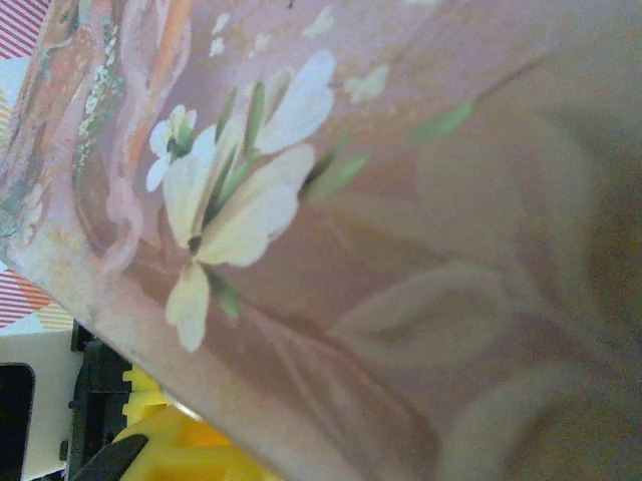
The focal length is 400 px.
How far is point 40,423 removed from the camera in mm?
136

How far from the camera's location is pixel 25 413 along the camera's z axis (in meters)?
0.13

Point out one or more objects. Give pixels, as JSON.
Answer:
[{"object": "flowered tin lid", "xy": [331, 219]}]

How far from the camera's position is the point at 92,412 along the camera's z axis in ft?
0.46

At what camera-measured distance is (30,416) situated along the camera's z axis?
132 mm

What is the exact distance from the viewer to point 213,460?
0.187 feet

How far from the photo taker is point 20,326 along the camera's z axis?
0.59 meters
